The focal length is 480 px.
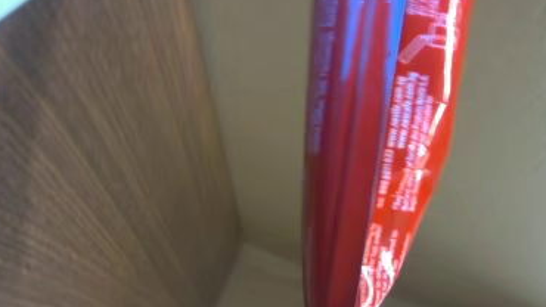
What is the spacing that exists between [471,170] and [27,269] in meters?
0.264

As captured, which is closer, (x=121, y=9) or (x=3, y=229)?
(x=3, y=229)

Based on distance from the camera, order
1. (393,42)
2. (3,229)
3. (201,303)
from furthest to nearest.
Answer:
(201,303) > (3,229) > (393,42)

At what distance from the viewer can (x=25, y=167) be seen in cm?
19.2

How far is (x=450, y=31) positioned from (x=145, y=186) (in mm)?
277

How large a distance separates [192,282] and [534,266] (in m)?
0.376

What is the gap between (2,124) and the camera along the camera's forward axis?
0.560 feet

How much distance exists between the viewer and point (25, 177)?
0.194 meters

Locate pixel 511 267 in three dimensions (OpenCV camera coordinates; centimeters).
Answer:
(24.5, 11.8, 46.3)

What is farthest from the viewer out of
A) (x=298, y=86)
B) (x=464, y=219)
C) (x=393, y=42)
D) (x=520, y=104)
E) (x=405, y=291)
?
(x=405, y=291)

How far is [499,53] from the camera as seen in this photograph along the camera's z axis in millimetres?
212

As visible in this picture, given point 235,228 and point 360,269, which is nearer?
point 360,269

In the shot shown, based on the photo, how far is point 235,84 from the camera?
34.7 cm

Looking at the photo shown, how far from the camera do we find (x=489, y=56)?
0.711 feet

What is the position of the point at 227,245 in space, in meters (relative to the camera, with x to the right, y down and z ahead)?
(-0.065, 0.139, 0.731)

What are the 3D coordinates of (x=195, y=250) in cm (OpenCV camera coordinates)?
(-8.2, 10.5, 53.0)

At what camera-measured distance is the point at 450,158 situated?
314 mm

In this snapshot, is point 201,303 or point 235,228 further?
point 235,228

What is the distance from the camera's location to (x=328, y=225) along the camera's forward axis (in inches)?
2.96

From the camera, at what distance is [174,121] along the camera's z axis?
0.329m

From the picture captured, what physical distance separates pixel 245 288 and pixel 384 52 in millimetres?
759

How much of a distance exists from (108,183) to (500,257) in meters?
0.370
